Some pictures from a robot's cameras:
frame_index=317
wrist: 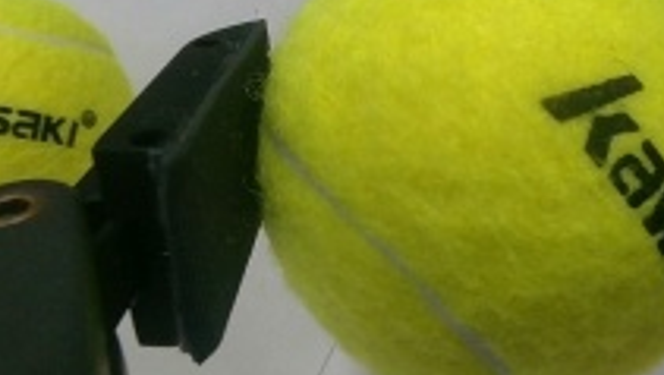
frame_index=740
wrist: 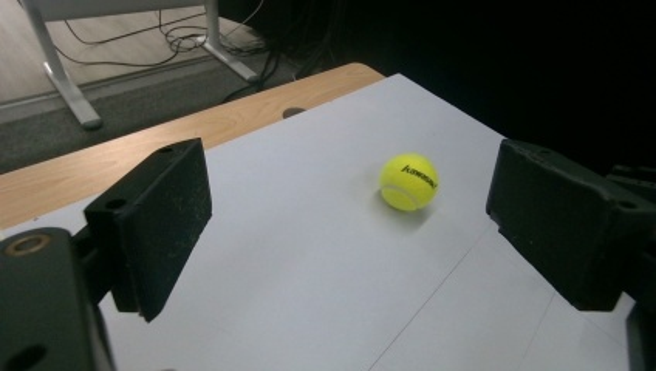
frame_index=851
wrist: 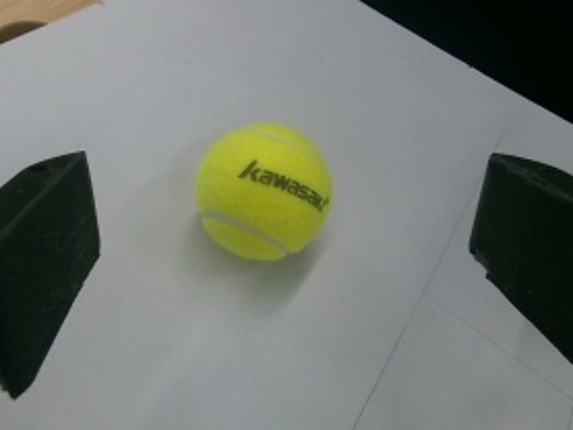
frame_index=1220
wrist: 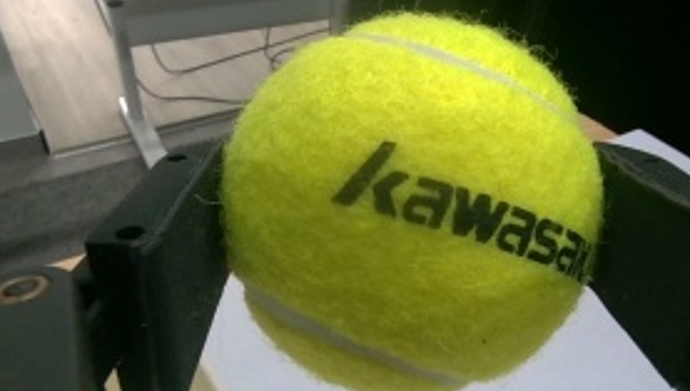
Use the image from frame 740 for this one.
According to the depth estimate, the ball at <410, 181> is 36 centimeters from the camera.
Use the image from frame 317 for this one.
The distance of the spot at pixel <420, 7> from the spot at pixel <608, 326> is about 4 centimeters.
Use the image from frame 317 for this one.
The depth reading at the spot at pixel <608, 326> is 6 centimeters.
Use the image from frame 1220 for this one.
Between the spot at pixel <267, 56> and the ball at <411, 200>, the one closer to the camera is the ball at <411, 200>.
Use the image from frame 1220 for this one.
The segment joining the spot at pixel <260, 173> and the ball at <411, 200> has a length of 2 centimeters.
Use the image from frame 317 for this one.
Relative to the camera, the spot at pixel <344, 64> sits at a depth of 7 centimeters.
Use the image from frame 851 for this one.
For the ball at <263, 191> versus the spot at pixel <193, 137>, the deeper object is the spot at pixel <193, 137>.
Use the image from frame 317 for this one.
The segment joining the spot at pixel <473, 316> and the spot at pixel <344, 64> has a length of 3 centimeters.
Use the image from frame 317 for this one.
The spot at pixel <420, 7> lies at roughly 6 centimeters from the camera.
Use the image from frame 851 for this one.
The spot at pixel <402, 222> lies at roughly 28 centimeters from the camera.
